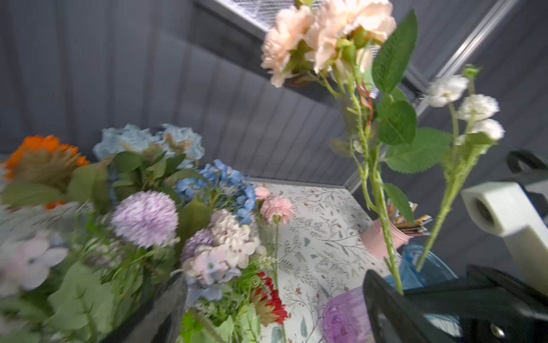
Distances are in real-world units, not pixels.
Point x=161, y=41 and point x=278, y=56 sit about 0.26 metres from each other.
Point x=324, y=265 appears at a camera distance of 0.48 metres.
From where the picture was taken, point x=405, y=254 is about 0.27 metres away.
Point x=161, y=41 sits 0.34 metres from the camera.
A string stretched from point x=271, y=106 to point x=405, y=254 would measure 0.41 metres.
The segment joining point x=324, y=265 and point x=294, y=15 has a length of 0.48 metres.
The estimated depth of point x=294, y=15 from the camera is 0.20 metres.
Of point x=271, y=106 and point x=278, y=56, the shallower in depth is point x=278, y=56.
